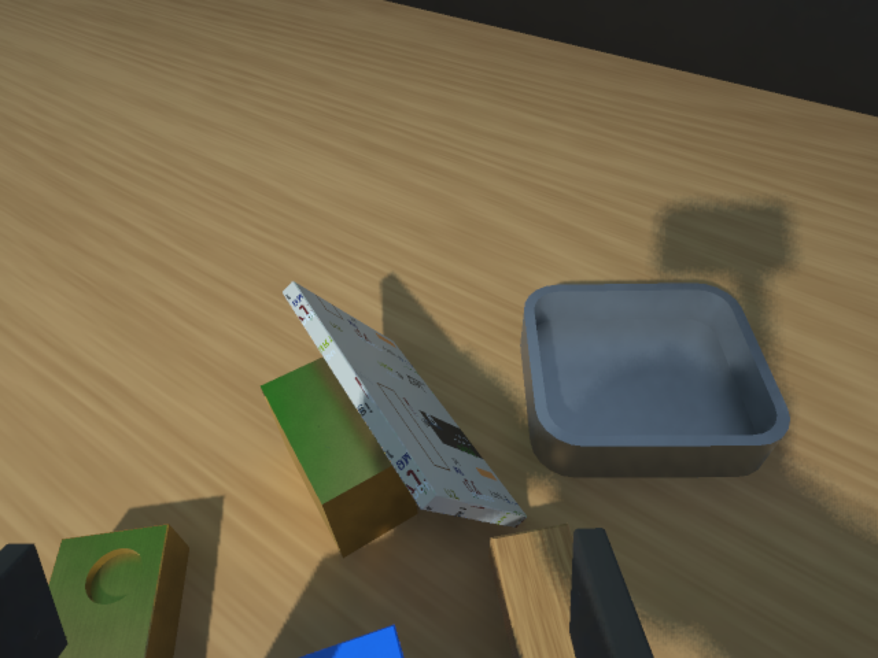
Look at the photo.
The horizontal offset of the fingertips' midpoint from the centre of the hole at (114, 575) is 120 mm.
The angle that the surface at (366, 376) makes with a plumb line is 33°.
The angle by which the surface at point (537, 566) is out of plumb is 90°.
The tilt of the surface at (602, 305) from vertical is 0°.
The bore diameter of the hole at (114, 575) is 22 mm.
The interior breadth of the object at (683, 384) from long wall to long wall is 93 mm.
